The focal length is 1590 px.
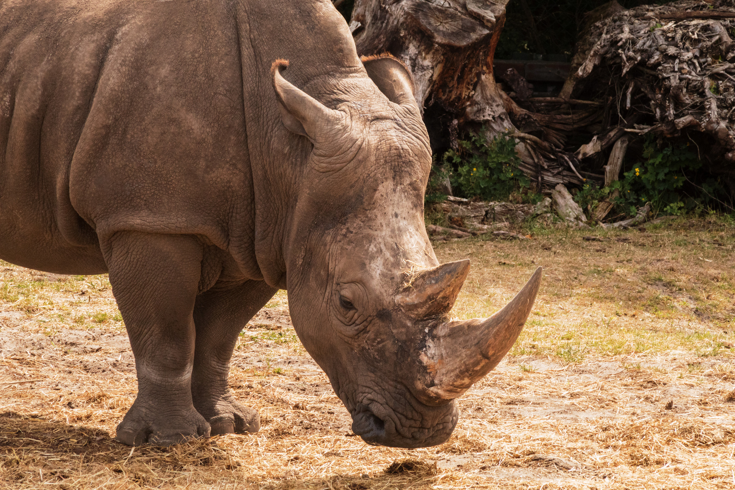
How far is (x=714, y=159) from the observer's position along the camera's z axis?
21.1 meters

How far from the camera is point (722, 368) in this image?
424 inches

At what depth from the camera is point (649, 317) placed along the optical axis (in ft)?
46.5

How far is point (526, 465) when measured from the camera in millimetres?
7391

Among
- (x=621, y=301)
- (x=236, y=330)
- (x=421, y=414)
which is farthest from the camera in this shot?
(x=621, y=301)

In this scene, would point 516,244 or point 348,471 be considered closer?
point 348,471

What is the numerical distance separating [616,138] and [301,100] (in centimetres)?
1668

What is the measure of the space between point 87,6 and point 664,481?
341 centimetres

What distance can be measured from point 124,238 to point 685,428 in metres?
3.21

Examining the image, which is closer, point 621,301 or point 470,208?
point 621,301

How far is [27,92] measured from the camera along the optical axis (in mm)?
7215

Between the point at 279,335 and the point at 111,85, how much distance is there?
5698mm

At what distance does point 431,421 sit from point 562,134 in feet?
60.1

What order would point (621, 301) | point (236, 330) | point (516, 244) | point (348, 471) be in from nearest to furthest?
point (348, 471) → point (236, 330) → point (621, 301) → point (516, 244)

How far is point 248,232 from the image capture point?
710cm

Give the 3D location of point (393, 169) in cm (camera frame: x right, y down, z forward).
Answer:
(11, -31, 644)

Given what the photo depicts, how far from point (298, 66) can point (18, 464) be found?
2.12 m

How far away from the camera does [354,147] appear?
641 cm

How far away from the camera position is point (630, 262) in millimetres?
17312

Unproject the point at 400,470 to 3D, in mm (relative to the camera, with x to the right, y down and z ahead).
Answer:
(148, 1005, 7098)

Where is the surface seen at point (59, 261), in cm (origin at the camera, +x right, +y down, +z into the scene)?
(-154, 8, 799)

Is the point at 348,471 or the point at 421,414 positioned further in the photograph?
the point at 348,471

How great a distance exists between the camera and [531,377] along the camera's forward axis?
10641 mm
